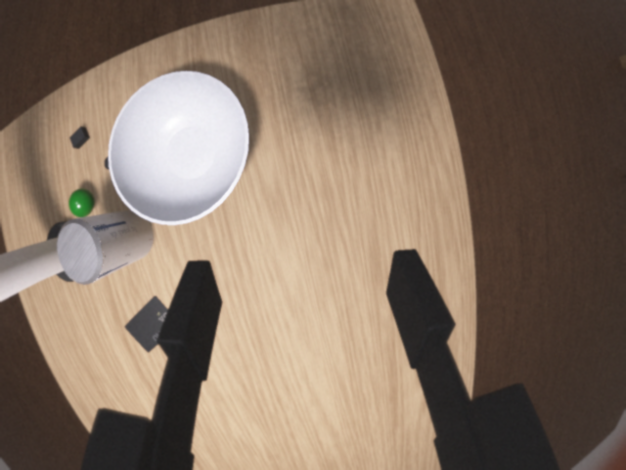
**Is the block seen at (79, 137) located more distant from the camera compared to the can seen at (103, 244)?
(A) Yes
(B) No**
A

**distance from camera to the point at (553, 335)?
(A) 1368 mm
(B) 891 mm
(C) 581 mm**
A

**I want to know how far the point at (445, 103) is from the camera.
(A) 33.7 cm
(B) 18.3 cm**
A

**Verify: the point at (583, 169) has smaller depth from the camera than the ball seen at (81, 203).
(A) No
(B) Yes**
A

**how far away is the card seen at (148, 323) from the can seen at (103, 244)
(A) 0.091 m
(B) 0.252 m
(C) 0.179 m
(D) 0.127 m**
C

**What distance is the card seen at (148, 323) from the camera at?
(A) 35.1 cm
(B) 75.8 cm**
A

